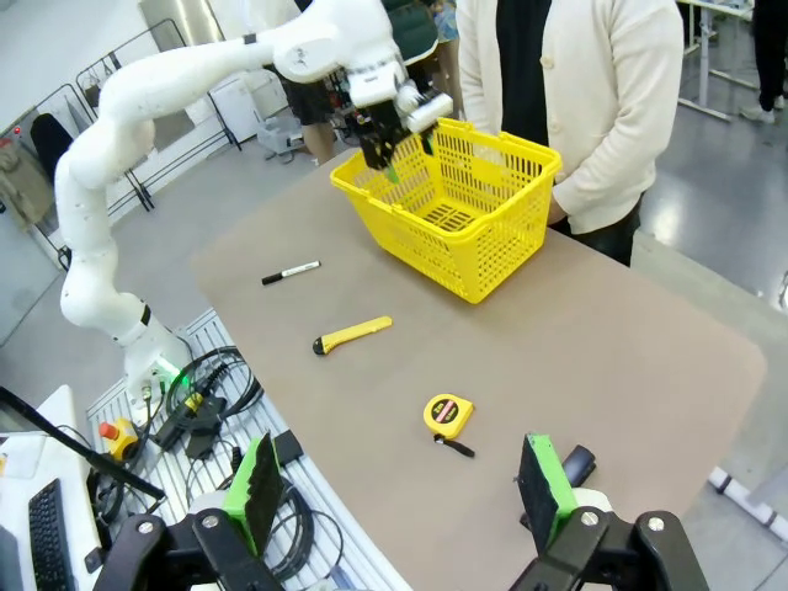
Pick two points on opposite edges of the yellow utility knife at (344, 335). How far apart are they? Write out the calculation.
Real size ≈ 14.3 cm
Endpoints: (313, 350), (388, 316)
Size in the image = √((388 − 313)² + (350 − 316)²) = 82 px
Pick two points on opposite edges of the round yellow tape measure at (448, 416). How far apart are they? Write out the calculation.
Real size ≈ 7.4 cm
Endpoints: (448, 394), (449, 446)
Size in the image = √((449 − 448)² + (446 − 394)²) = 52 px
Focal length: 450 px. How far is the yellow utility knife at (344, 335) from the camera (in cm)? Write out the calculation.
Depth = focal length × real size / size in the image = 450 × 14.3 / 82 = 78.5 cm
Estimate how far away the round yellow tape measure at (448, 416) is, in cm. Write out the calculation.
Depth = focal length × real size / size in the image = 450 × 7.4 / 52 = 64.0 cm
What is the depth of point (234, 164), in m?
3.816
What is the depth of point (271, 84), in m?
3.972
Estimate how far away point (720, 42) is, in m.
3.142
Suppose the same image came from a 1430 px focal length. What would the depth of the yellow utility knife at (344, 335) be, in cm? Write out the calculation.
Depth = focal length × real size / size in the image = 1430 × 14.3 / 82 = 249.4 cm
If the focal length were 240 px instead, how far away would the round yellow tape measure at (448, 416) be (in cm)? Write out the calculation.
Depth = focal length × real size / size in the image = 240 × 7.4 / 52 = 34.2 cm
